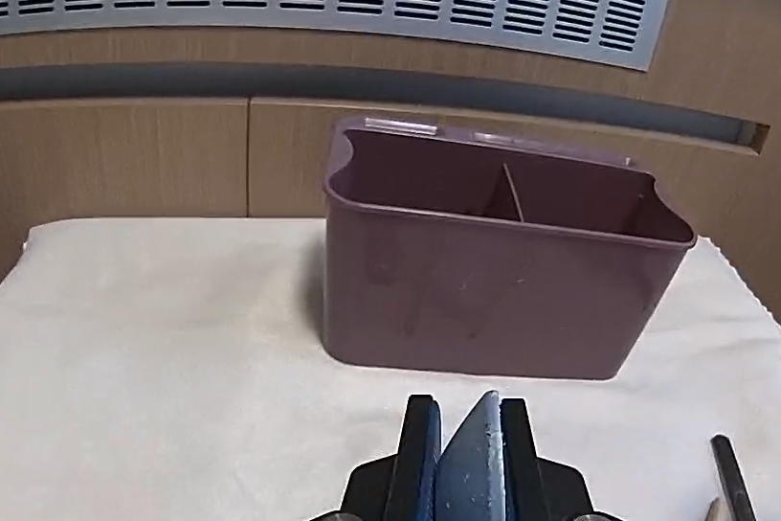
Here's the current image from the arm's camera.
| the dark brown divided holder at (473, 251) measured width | 17.5 centimeters |
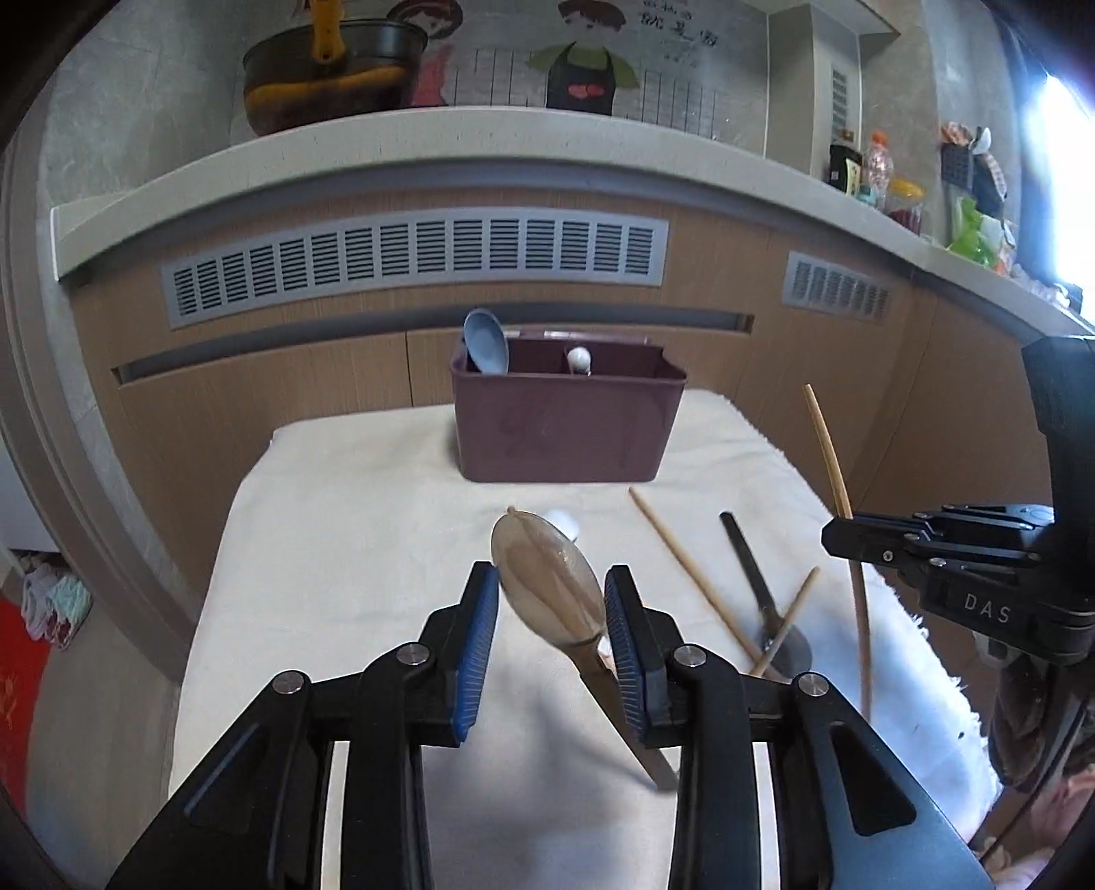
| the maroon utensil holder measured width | 17.6 centimeters |
